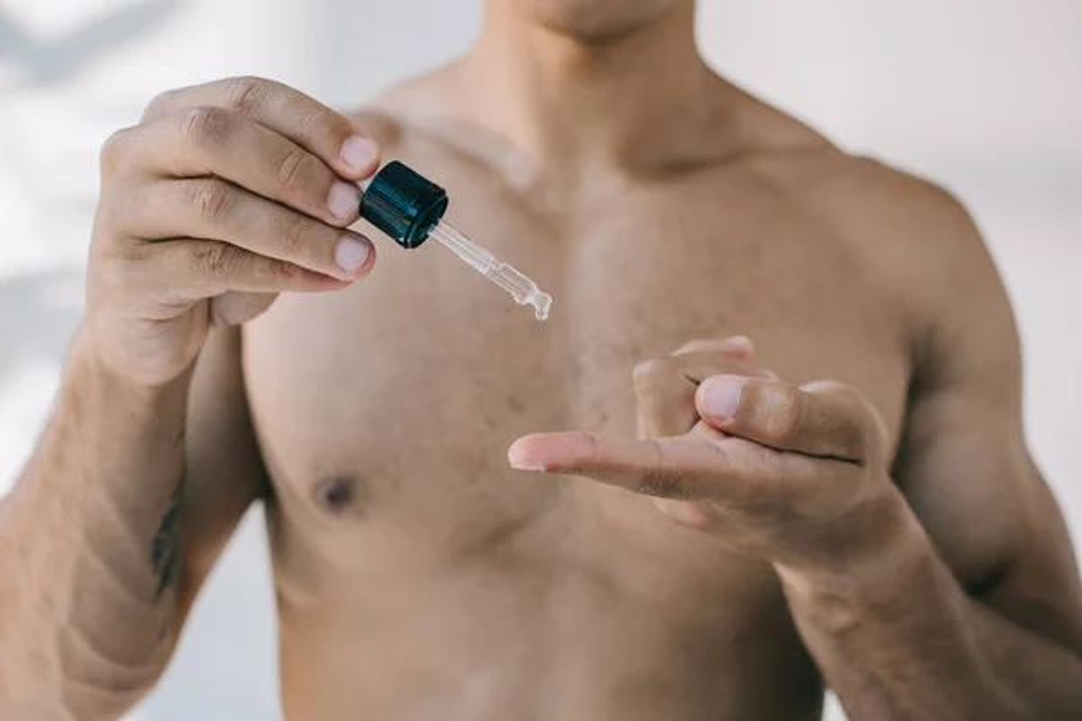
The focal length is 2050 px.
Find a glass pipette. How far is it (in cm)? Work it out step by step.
Pixel: (424, 220)
Edge pixels: (368, 181), (549, 307)
Size in pixels = sqrt((549 - 368)**2 + (307 - 181)**2) = 221 px
True size ~ 5.8 cm
Depth = focal length * true size / size in pixels = 2050 * 5.8 / 221 = 53.8 cm
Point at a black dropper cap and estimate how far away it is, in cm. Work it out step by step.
Pixel: (403, 204)
Edge pixels: (372, 182), (435, 224)
Size in pixels = sqrt((435 - 372)**2 + (224 - 182)**2) = 76 px
True size ~ 2.0 cm
Depth = focal length * true size / size in pixels = 2050 * 2.0 / 76 = 53.9 cm
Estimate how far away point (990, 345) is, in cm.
77.0
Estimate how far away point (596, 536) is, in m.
0.716
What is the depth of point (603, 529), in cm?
71.5
